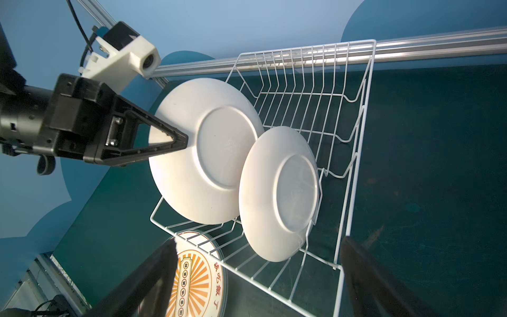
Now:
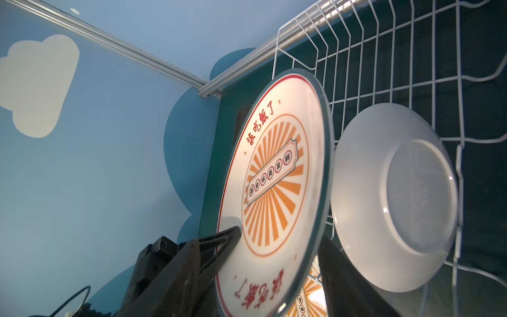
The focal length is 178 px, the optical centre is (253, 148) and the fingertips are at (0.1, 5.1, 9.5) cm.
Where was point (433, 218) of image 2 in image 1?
[301, 212]
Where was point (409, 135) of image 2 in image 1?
[299, 151]
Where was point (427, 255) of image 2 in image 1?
[291, 235]
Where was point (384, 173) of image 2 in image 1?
[279, 168]
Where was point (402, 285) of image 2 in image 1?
[271, 255]
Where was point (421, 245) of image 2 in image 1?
[289, 224]
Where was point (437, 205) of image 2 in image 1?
[304, 203]
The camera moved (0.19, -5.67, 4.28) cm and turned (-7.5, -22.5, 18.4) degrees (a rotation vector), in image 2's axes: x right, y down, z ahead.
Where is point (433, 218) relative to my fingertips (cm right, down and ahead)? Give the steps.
In image 1: (301, 212)
Lens distortion: small
Corrected for the turn = (301, 212) rotated by (7.5, 22.5, -18.4) degrees = (405, 164)
Shift in y = 164 - 218 = -54 px
Pixels from centre = 164 - 148 = 16 px
Depth = (focal length * move down - pixels from centre * move ahead) / shift = (178 * (-5.67) - 16 * 4.28) / (-54) = (-1009.26 - 68.48) / (-54) = -1077.74 / (-54) = 20.0 cm
Right of the camera: about 20.3 cm
Down from the camera: about 7.4 cm
From the fingertips = (right, down, depth) - fingertips = (20.3, 7.4, 20.0) - (0.1, 5.1, 9.5) = (20.2, 2.3, 10.5) cm
Between the fingers? no
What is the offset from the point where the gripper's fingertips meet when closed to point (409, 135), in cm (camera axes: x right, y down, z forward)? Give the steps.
In image 1: (299, 151)
Lens distortion: small
Corrected for the turn = (299, 151) rotated by (7.5, 22.5, -18.4) degrees = (381, 95)
Shift in y = 95 - 135 = -40 px
Pixels from centre = 95 - 148 = -53 px
Depth = (focal length * move down - pixels from centre * move ahead) / shift = (178 * (-5.67) - (-53) * 4.28) / (-40) = (-1009.26 - (-226.84)) / (-40) = -782.42 / (-40) = 19.6 cm
Right of the camera = (x - centre x) * depth / focal length = (409 - 253) * 19.6 / 178 = 17.2 cm
Down from the camera = (y - centre y) * depth / focal length = (135 - 148) * 19.6 / 178 = -1.4 cm
From the fingertips = (right, down, depth) - fingertips = (17.2, -1.4, 19.6) - (0.1, 5.1, 9.5) = (17.1, -6.5, 10.1) cm
Between the fingers? no
